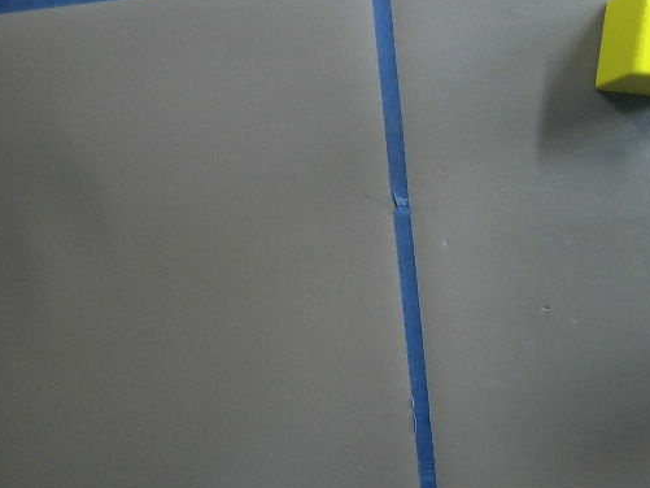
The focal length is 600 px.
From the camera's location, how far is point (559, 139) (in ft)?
1.078

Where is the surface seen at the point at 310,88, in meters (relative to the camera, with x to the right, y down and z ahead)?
(-0.008, -0.085, 0.332)

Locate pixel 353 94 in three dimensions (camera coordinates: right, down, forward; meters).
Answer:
(0.016, -0.083, 0.331)

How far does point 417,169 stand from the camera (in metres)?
0.335

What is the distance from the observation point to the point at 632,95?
324 millimetres

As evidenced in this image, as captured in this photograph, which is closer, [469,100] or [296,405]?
[469,100]

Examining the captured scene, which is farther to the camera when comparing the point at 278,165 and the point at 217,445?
the point at 217,445

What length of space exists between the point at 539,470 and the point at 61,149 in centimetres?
33.1

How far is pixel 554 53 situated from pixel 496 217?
94 millimetres

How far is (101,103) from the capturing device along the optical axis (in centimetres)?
33.9

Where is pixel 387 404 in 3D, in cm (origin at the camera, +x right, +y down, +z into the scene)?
(3.6, 9.4, 35.2)

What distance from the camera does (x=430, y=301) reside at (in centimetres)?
34.4

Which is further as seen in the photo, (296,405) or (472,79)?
(296,405)

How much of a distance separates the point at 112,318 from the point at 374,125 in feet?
0.613

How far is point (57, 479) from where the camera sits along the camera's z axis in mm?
368

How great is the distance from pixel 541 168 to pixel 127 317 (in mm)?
250

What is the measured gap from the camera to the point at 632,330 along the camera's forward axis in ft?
1.114

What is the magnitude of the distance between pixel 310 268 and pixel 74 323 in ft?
0.464

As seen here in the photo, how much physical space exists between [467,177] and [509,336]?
0.311 ft

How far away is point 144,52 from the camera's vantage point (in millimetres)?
335

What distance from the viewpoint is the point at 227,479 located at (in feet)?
1.190
